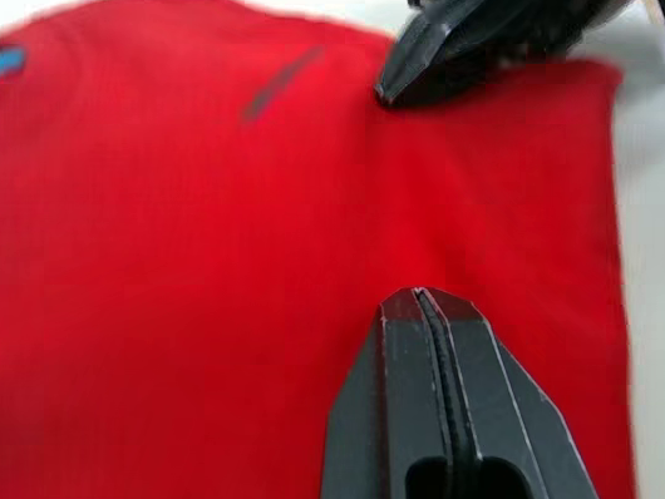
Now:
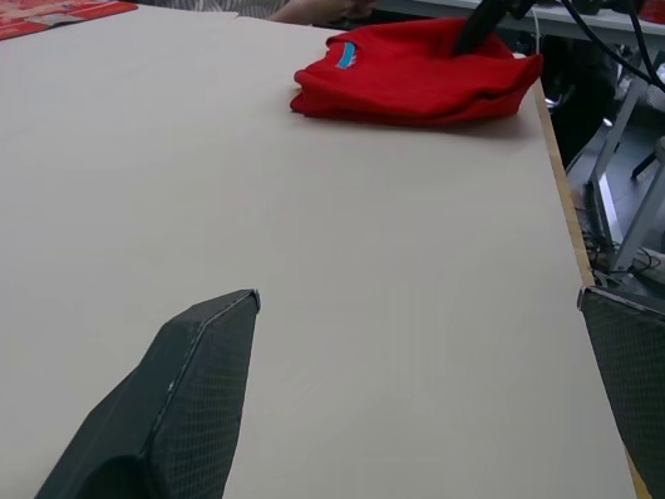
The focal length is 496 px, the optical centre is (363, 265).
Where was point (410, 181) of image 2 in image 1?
hidden
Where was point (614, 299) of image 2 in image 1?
on the gripper
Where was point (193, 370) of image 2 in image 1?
on the gripper
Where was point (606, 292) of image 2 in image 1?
on the gripper
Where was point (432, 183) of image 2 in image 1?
hidden
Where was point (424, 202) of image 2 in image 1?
hidden
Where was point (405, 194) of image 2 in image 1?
hidden
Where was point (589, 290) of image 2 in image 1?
on the gripper
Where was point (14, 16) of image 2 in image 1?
out of view
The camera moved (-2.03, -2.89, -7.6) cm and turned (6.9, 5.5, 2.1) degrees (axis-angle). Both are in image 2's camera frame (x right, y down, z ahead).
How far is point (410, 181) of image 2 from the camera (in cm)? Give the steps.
Match in image 1: hidden, so can't triangulate
Depth ≈ 33.5 cm
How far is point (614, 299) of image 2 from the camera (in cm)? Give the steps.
Match in image 1: it moves with the camera, so can't triangulate
Depth ≈ 8.9 cm
